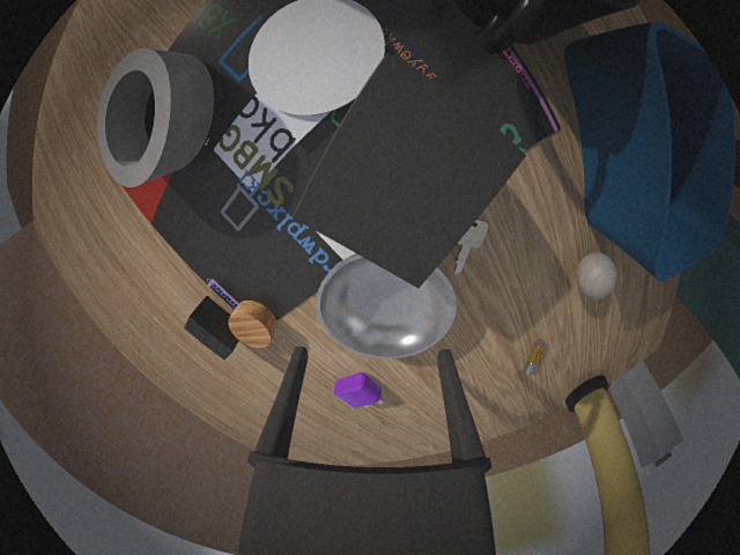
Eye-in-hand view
Prompt: Which object has the greater depth, the cylinder at (253, 324) or the charger at (357, 391)?
Response: The charger

Prompt: Which object has the greater depth, the bowl at (384, 309) or the key at (471, 242)?
Response: The bowl

Prompt: Which object has the greater depth, the box at (406, 172) or the point at (285, 133)?
Response: The point at (285, 133)

Prompt: Which object has the greater depth, the ball at (596, 275) or the coaster at (315, 56)?
Response: The ball

Prompt: Which object has the greater depth, the point at (524, 91) or the block at (212, 327)?
Response: The block at (212, 327)

